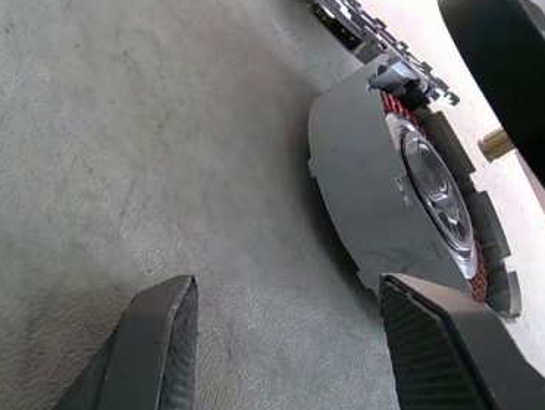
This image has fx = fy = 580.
Which one is less deep in the scene, the point at <343, 108> or the point at <52, 177>? point at <52, 177>
How far away from the viewer does the point at <426, 265> sit? (in meters) A rough figure will do. Number only. 0.16
Where along the depth axis is the point at <6, 209>, counting from the camera? (in meters) A rough figure will do. Number only. 0.09
What's the spatial distance between the point at <147, 172> and the point at <6, 209>? (in meters) A rough figure will do. Number only. 0.04
